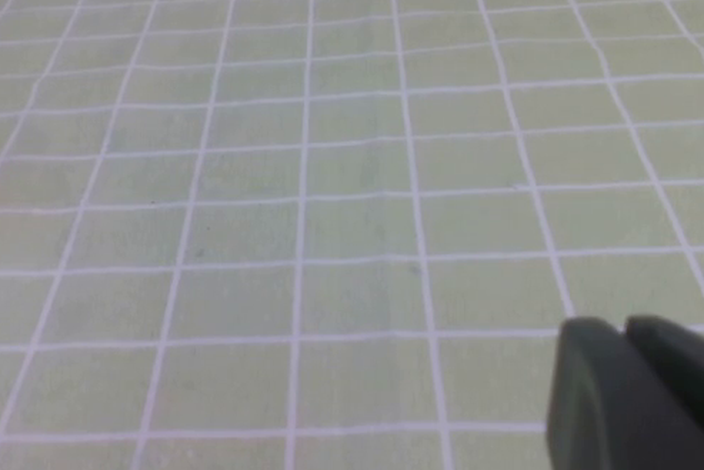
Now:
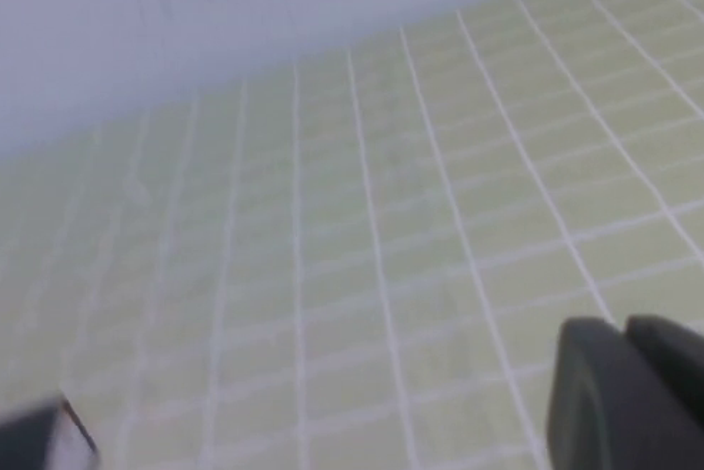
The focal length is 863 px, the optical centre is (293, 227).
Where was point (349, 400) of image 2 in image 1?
[243, 189]
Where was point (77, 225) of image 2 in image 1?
out of view
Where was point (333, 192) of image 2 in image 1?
out of view
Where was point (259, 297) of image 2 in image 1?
[171, 74]
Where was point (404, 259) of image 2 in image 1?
[332, 72]
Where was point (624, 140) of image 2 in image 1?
[578, 12]
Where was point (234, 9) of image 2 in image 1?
out of view
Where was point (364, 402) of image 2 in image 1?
[259, 193]
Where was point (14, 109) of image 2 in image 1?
out of view
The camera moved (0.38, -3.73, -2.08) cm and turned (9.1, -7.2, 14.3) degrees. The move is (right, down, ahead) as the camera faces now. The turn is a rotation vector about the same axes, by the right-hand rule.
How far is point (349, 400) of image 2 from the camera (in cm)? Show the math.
Same point in image 1: (243, 189)
Lens distortion: small
Corrected for the turn = (243, 189) rotated by (-9.1, 7.2, -14.3) degrees = (360, 325)
Parallax in y = 325 - 400 = -75 px
Pixels from centre = 325 - 227 = 98 px
Depth = (focal length · move down - pixels from centre · move ahead) / parallax = (863 · (-3.73) - 98 · (-2.08)) / (-75) = (-3218.99 - (-203.84)) / (-75) = -3015.15 / (-75) = 40.2 cm
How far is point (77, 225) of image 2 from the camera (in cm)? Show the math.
Same point in image 1: out of view, so can't triangulate
Depth ≈ 67.0 cm
